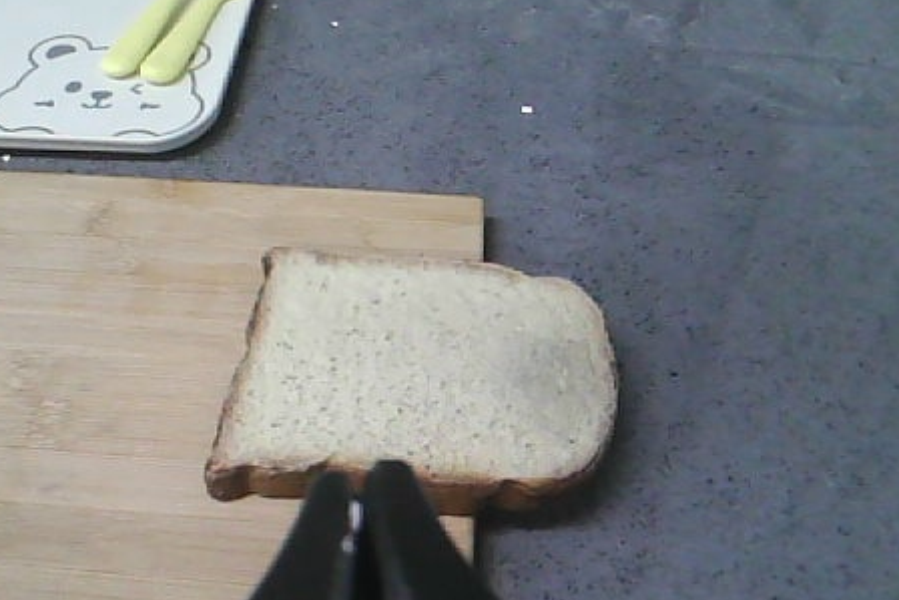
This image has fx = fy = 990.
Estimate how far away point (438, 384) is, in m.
0.35
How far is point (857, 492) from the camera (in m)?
0.35
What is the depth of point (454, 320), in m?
0.37
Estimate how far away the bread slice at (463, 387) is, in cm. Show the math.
Physical span ≈ 13.4 cm
Edge pixels: (238, 372), (614, 397)
Span in pixels = √((614 - 238)² + (397 - 372)²) = 377 px
Depth = focal length × physical span / span in pixels = 990 × 13.4 / 377 = 35.2 cm
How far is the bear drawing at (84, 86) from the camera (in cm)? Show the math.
Physical span ≈ 10.4 cm
Edge pixels: (17, 81), (199, 95)
Span in pixels = √((199 - 17)² + (95 - 81)²) = 183 px
Depth = focal length × physical span / span in pixels = 990 × 10.4 / 183 = 56.3 cm
